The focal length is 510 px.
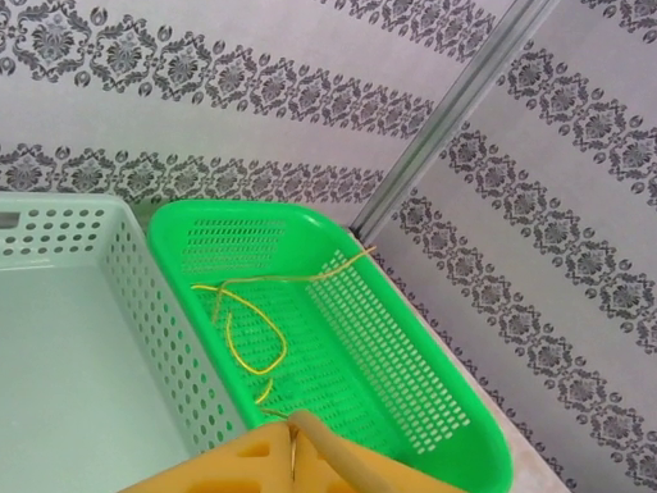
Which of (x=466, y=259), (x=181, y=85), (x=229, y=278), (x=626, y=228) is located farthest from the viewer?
(x=466, y=259)

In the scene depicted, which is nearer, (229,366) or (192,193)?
(229,366)

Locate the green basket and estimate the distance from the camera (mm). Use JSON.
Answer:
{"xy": [402, 368], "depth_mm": 554}

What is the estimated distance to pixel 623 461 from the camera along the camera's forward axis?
0.684 meters

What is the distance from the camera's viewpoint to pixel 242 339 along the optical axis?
20.90 inches

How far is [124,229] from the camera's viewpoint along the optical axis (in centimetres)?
46.5

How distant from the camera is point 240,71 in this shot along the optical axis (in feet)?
1.698

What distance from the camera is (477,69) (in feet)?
2.500

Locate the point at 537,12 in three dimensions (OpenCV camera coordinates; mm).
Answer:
(279, -314, 709)

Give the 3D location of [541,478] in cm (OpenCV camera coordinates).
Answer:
(26.8, 29.3, 64.2)

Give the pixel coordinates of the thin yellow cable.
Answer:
(284, 343)

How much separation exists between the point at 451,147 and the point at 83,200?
1.864 ft

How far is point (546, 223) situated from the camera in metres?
0.733

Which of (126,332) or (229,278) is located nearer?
(126,332)

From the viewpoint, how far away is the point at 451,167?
0.819 m

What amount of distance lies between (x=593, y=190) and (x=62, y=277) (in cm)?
65.4

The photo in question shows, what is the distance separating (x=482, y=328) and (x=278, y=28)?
538 millimetres

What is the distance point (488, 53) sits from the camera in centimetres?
74.9

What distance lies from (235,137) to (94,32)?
206mm
